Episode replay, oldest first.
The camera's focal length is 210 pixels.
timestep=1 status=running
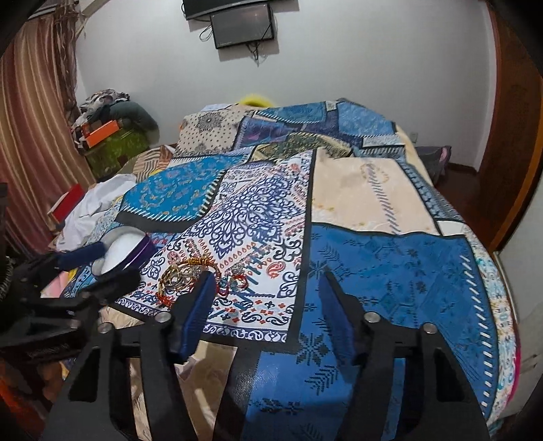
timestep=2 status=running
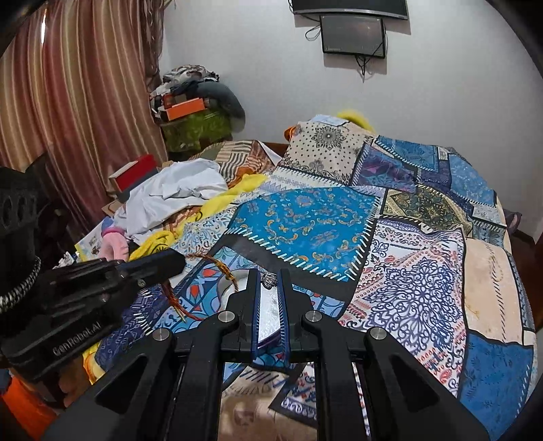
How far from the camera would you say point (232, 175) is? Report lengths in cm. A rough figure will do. Roughly 95 cm.
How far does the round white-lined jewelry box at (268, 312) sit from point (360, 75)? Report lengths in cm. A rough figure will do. Roughly 144 cm.
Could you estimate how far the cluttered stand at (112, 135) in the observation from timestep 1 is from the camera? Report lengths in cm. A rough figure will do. Roughly 118 cm.
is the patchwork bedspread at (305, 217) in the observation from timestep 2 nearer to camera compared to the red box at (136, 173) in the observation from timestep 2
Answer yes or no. Yes.
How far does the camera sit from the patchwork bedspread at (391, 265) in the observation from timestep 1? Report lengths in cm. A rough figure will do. Roughly 16 cm.
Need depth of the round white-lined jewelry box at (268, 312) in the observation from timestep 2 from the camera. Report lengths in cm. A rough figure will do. Roughly 21 cm.
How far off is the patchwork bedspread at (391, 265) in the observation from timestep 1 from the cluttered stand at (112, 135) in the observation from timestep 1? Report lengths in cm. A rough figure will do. Roughly 177 cm.
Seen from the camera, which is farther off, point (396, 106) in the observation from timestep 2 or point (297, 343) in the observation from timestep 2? Point (396, 106) in the observation from timestep 2.
